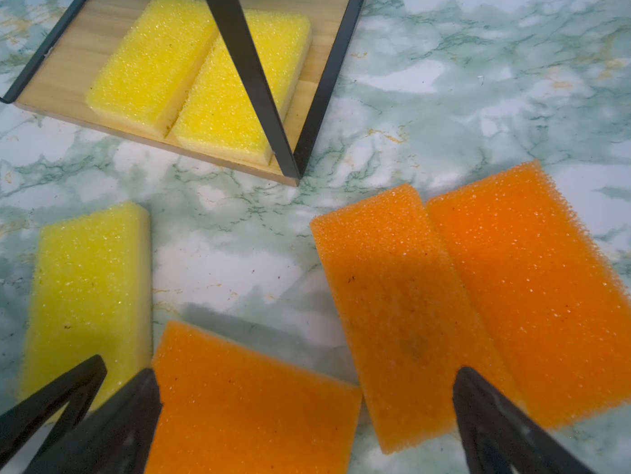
Prompt: If a marble started at the bright yellow rectangular sponge at x=143, y=80 and rolled straight toward the left edge of the photo, would it cross the photo's centre line?
Response: no

Prompt: If the orange rectangular foam sponge at x=415, y=332 were put where the bright yellow rectangular sponge at x=143, y=80 is and the bright yellow rectangular sponge at x=143, y=80 where the orange rectangular foam sponge at x=415, y=332 is, would the bright yellow rectangular sponge at x=143, y=80 be moving away from the camera?
Response: no

Prompt: From the camera's view, the bright yellow rectangular sponge at x=143, y=80 is not on which side of the orange rectangular foam sponge at x=415, y=332: left or right?
Response: right

Prompt: Moving the bright yellow rectangular sponge at x=143, y=80 and the orange rectangular foam sponge at x=415, y=332 only sideways so that one eclipses the other as seen from the camera, which gets eclipsed, the bright yellow rectangular sponge at x=143, y=80 or the orange rectangular foam sponge at x=415, y=332?
Response: the bright yellow rectangular sponge

Prompt: Hit the orange rectangular foam sponge at x=415, y=332 from its right side, as seen in the image: would it move toward the picture's middle?
Response: yes

Prompt: Cropping slivers off the image's lower edge, which object is lost sooner, the orange rectangular foam sponge at x=415, y=332 or the bright yellow rectangular sponge at x=143, y=80?
Response: the orange rectangular foam sponge

